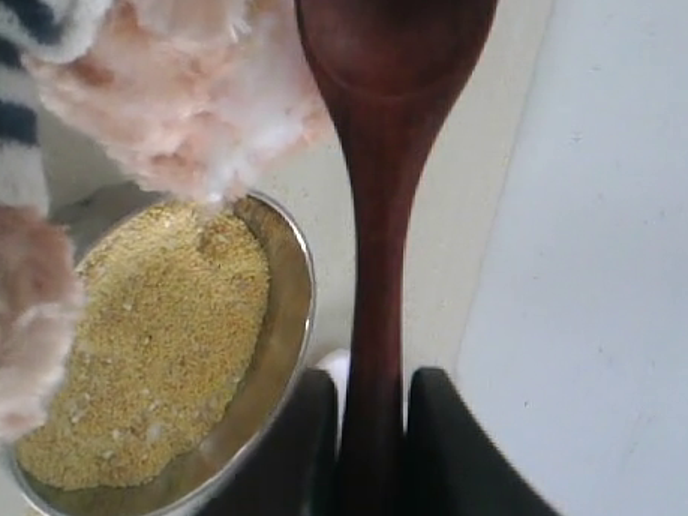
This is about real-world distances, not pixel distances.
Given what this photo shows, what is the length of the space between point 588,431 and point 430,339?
0.132 metres

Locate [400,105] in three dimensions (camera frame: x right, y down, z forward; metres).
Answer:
(0.008, -0.022, 0.107)

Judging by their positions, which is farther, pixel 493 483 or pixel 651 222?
pixel 651 222

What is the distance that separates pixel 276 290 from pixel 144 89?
18.6cm

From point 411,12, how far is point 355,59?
0.011 m

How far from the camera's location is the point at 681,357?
49.8 centimetres

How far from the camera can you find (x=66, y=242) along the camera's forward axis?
0.141m

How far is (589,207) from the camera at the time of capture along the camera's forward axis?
533 millimetres

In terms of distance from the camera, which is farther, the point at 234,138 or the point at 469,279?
the point at 469,279

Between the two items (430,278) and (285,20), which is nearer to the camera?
(285,20)

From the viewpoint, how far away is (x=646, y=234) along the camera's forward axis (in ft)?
1.666

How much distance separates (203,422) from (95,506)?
58 millimetres

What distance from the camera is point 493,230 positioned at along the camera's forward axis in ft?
1.917

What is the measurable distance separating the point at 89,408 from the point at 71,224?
0.259 ft

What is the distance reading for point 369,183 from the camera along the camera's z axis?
0.108 meters

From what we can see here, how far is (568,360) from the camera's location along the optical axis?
55.0cm

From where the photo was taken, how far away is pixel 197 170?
17.1cm

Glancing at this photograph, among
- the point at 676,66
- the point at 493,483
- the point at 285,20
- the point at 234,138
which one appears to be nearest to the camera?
the point at 493,483

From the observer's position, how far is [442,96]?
0.108 m

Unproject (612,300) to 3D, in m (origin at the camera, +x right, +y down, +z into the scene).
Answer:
(0.193, 0.031, 0.526)

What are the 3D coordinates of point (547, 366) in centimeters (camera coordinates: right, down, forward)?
(15.5, 8.3, 56.1)

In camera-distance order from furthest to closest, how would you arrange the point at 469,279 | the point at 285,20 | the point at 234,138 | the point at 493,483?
the point at 469,279 → the point at 234,138 → the point at 285,20 → the point at 493,483

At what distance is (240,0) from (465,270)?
17.76 inches
